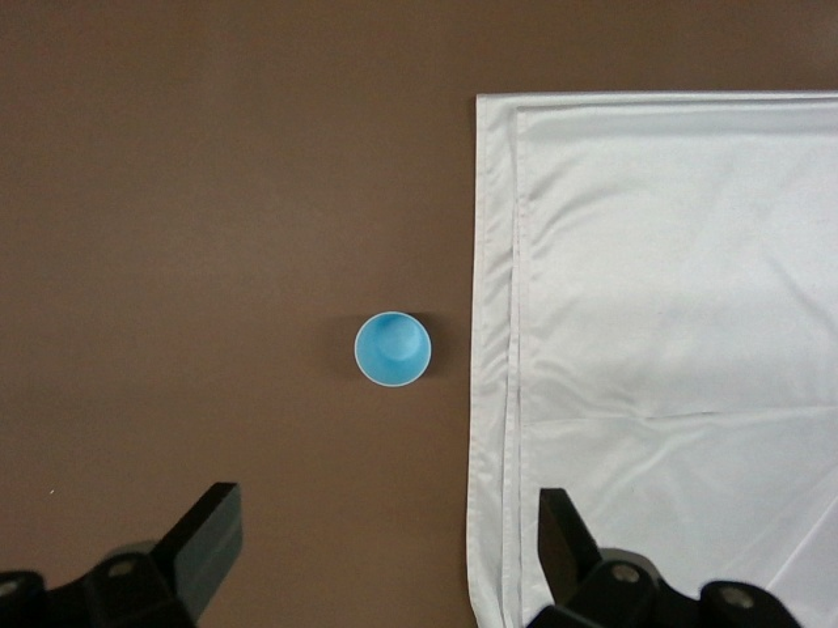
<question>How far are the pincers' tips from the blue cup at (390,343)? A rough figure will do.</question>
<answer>42 cm</answer>
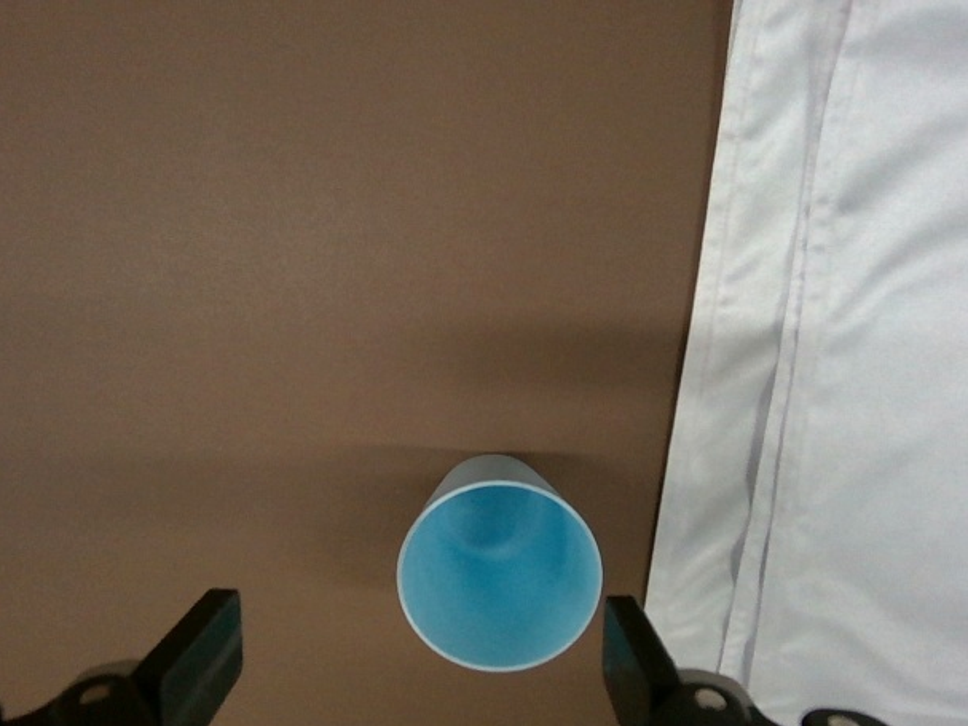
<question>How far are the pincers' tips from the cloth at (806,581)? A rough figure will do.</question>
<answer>24 cm</answer>
